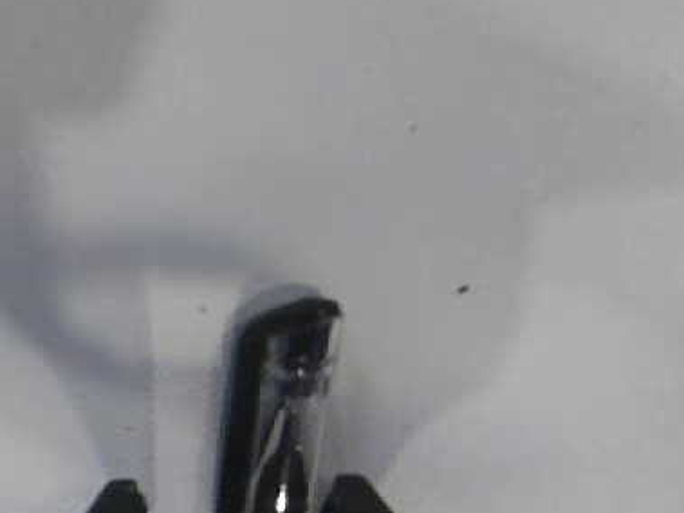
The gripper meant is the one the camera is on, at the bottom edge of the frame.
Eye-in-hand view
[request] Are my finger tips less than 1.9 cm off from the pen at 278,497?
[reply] Yes
